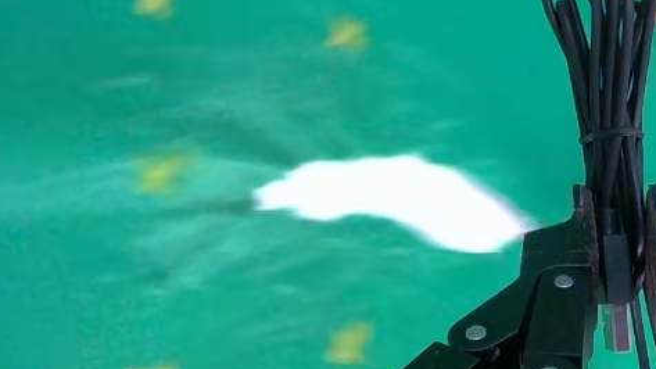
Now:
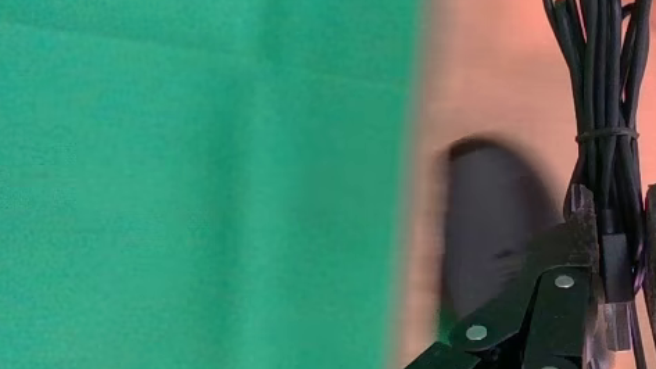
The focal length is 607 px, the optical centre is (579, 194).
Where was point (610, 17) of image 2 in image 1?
moved
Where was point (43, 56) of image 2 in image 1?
out of view
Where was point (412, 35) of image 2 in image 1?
out of view
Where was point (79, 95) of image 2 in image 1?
out of view
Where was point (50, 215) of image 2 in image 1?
out of view
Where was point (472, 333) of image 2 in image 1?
on the gripper
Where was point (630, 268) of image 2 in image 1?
on the gripper
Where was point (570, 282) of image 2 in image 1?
on the gripper
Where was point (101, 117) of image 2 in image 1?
out of view
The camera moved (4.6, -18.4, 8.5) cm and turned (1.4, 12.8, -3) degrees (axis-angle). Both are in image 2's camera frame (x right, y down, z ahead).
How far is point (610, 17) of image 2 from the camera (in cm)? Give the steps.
Same point in image 1: it moved, so can't triangulate
Depth ~ 14.3 cm
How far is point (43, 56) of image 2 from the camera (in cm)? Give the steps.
Same point in image 1: out of view, so can't triangulate
Depth ~ 19.1 cm
